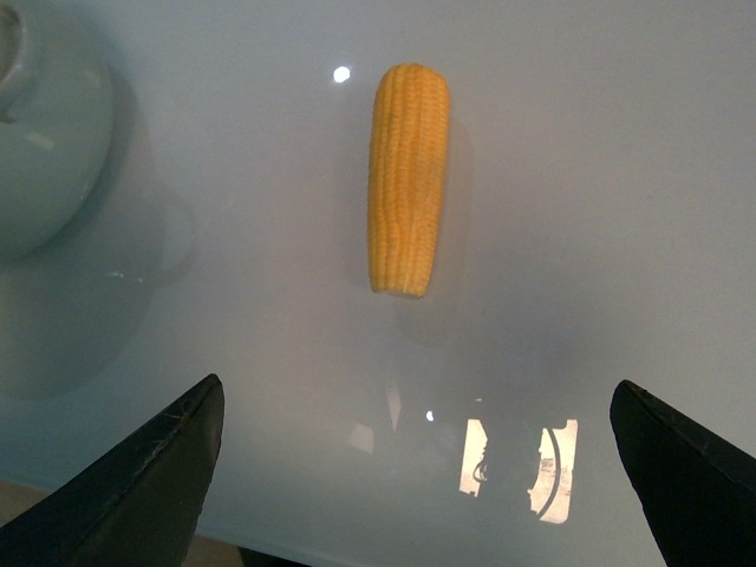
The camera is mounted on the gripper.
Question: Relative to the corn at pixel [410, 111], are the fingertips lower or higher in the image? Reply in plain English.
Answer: In the image, the fingertips appear lower than the corn at pixel [410, 111].

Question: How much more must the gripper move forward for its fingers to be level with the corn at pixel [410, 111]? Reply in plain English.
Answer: About 21.4 centimetres along the axis.

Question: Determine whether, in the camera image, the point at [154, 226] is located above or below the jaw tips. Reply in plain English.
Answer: In the camera image, the point at [154, 226] is above the jaw tips.

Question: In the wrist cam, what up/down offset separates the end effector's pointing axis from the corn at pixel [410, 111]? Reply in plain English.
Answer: Should be 2.2 centimetres up.

